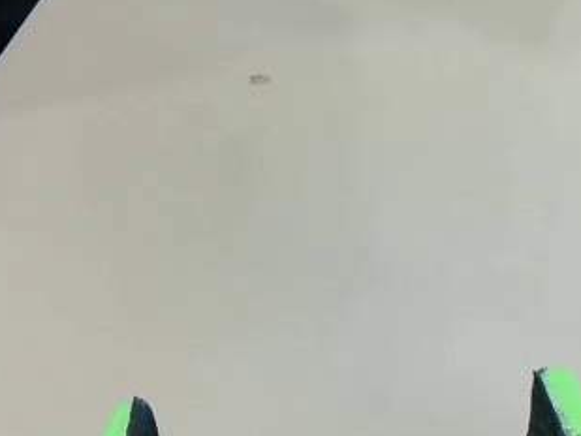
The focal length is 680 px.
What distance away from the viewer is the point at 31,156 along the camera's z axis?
0.542 m

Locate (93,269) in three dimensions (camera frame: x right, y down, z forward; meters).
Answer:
(-0.151, 0.040, 0.504)

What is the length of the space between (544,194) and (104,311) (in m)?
0.343

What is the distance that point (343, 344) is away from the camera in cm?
47.0

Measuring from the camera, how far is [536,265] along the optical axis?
0.476 m

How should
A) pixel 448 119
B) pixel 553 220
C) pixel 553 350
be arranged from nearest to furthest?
pixel 553 350 → pixel 553 220 → pixel 448 119

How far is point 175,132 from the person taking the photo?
53.7 centimetres

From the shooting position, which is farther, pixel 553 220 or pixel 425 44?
pixel 425 44

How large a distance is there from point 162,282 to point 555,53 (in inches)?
14.54

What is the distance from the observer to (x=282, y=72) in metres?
0.546

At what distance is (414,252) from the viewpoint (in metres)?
0.487

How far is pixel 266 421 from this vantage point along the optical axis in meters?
0.457

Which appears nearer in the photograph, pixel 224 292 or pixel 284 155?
pixel 224 292

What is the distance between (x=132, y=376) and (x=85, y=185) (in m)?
0.159

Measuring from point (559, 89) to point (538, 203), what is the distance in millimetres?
104

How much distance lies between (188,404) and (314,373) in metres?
0.092

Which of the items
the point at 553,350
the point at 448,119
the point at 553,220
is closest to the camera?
the point at 553,350

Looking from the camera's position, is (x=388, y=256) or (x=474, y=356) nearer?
(x=474, y=356)

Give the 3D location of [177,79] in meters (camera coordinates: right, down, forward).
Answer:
(-0.094, -0.115, 0.553)

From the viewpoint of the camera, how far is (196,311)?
48.7 cm

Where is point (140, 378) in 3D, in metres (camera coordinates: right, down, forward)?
(-0.109, 0.116, 0.473)

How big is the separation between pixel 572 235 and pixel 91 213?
1.216 feet

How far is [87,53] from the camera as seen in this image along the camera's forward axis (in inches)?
22.51
